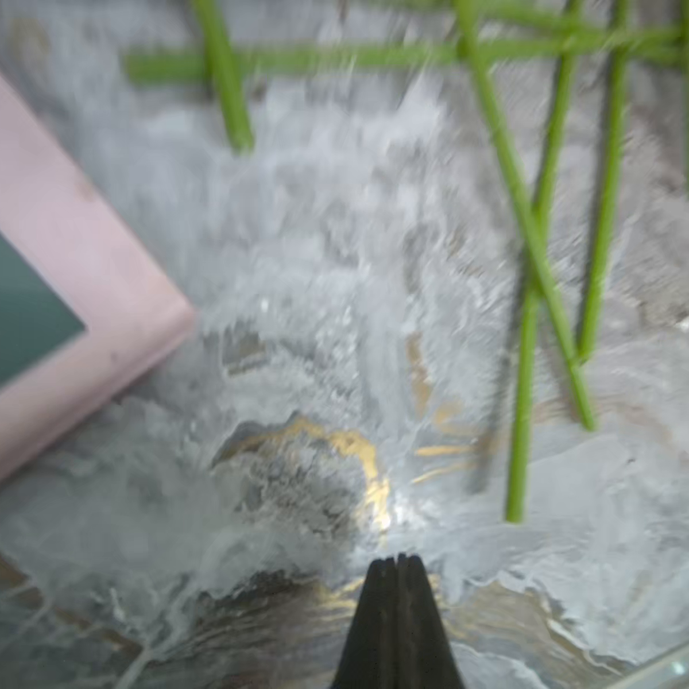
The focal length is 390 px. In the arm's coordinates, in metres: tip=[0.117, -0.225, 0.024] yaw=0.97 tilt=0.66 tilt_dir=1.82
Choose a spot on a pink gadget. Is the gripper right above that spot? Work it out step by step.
Pink gadget: at (2, 298)
Where the gripper would land: (365, 537)
Gap right in the image ≈ -0.078 m
Gap up in the image ≈ 0.061 m
Image right, in the arm's axes = (cos(yaw), sin(yaw)) = (cos(0.97), sin(0.97)) = (0.565, 0.825)
Image up, in the arm's axes = (-sin(yaw), cos(yaw)) = (-0.825, 0.565)
Move = gap right × image right + gap up × image up = -0.078 × (0.565, 0.825) + 0.061 × (-0.825, 0.565) = (-0.094, -0.030) m
Target = tip + move = (0.117, -0.225) + (-0.094, -0.030) = (0.023, -0.255) m
Length of the move = √((-0.094)² + (-0.030)²) = 0.099 m
Lined up (within 0.02 m)? 0.099 ≥ 0.02, so no
